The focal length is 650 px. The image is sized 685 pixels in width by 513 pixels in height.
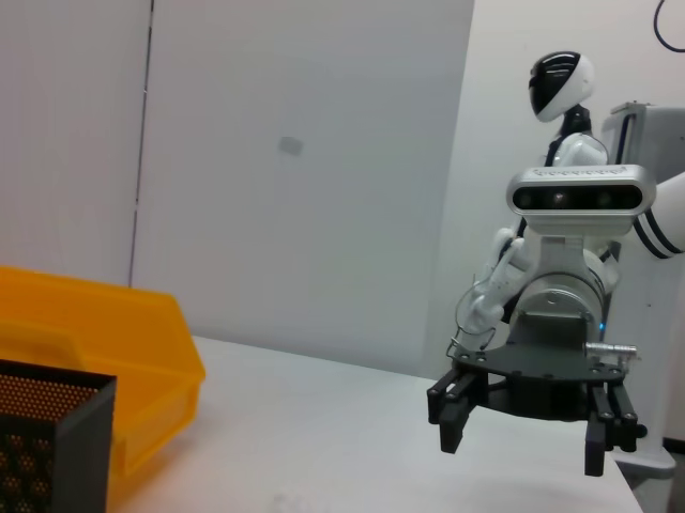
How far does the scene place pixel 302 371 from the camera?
2.552 ft

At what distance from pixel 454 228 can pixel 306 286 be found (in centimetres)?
179.3

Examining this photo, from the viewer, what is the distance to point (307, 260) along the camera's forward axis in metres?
0.854

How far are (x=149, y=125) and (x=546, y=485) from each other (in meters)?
0.634

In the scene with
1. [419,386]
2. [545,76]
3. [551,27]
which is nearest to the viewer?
[419,386]

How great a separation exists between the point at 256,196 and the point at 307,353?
22.0 centimetres

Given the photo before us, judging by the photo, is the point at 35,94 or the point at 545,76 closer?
the point at 35,94

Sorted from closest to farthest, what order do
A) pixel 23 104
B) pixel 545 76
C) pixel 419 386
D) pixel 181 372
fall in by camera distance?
pixel 181 372, pixel 23 104, pixel 419 386, pixel 545 76

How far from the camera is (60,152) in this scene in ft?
2.287

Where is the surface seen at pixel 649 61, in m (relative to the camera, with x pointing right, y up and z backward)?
(1.155, 0.733, -2.424)

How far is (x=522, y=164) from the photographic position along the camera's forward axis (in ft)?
8.233

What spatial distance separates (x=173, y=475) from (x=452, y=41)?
590mm

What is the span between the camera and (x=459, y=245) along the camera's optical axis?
8.453ft

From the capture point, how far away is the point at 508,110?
2492 millimetres

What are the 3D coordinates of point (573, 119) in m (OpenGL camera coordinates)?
(0.727, 0.431, -2.009)

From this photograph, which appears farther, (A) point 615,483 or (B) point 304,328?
(B) point 304,328

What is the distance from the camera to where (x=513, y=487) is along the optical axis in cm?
55.1

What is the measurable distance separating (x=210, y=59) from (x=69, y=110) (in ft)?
0.682

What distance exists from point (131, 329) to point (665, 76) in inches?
96.62

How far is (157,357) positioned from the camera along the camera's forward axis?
530mm

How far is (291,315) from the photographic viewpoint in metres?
0.866

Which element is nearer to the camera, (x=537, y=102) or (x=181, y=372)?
(x=181, y=372)

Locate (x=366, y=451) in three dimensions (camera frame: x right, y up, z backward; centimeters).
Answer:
(2.8, -17.1, -58.0)
